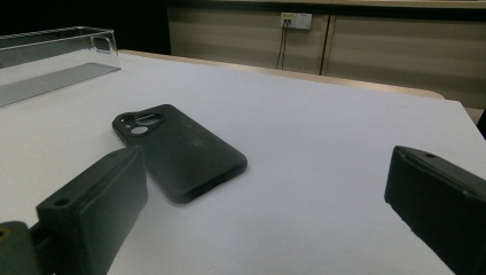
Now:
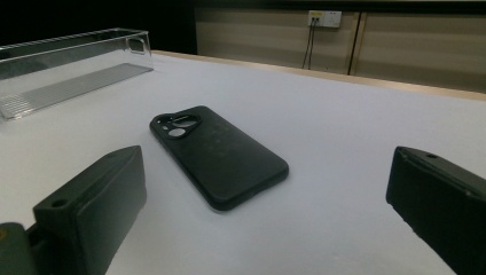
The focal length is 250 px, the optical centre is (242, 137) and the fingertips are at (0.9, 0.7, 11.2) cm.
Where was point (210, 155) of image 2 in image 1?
[170, 151]
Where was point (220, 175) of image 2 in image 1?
[179, 170]
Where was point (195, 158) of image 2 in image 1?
[156, 154]
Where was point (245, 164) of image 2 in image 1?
[205, 159]
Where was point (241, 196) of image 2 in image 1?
[198, 189]
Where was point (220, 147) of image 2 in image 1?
[182, 143]
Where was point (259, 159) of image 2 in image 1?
[218, 154]
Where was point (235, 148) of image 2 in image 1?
[196, 144]
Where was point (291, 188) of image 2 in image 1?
[249, 181]
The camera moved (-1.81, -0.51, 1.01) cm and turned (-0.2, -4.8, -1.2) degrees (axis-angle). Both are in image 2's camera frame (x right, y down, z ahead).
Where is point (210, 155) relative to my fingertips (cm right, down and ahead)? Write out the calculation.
Same point in image 1: (170, 151)
Lens distortion: small
Without the rotation = (170, 151) rotated by (0.2, 4.8, 1.2) degrees = (192, 149)
Parallax in x = 192 - 210 = -18 px
Pixels from centre = 192 - 242 = -50 px
Depth = (focal length * move right - pixels from centre * move ahead) / parallax = (250 * (-1.81) - (-50) * 1.01) / (-18) = (-452.5 - (-50.5)) / (-18) = -402 / (-18) = 22.3 cm
Right of the camera = (x - centre x) * depth / focal length = (210 - 242) * 22.3 / 250 = -2.9 cm
Down from the camera = (y - centre y) * depth / focal length = (155 - 137) * 22.3 / 250 = 1.6 cm
From the fingertips = (right, down, depth) - fingertips = (-2.9, 1.6, 22.3) - (0.9, 0.7, 11.2) = (-3.8, 0.9, 11.1) cm
Between the fingers? no
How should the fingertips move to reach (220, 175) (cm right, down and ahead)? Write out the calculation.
Same point in image 1: (179, 170)
Lens distortion: small
Without the rotation = (179, 170) rotated by (0.2, 4.8, 1.2) degrees = (200, 167)
Parallax in x = 200 - 220 = -20 px
Pixels from centre = 200 - 242 = -42 px
Depth = (focal length * move right - pixels from centre * move ahead) / parallax = (250 * (-1.81) - (-42) * 1.01) / (-20) = (-452.5 - (-42.42)) / (-20) = -410.08 / (-20) = 20.5 cm
Right of the camera = (x - centre x) * depth / focal length = (220 - 242) * 20.5 / 250 = -1.8 cm
Down from the camera = (y - centre y) * depth / focal length = (175 - 137) * 20.5 / 250 = 3.1 cm
From the fingertips = (right, down, depth) - fingertips = (-1.8, 3.1, 20.5) - (0.9, 0.7, 11.2) = (-2.7, 2.4, 9.3) cm
Between the fingers? no
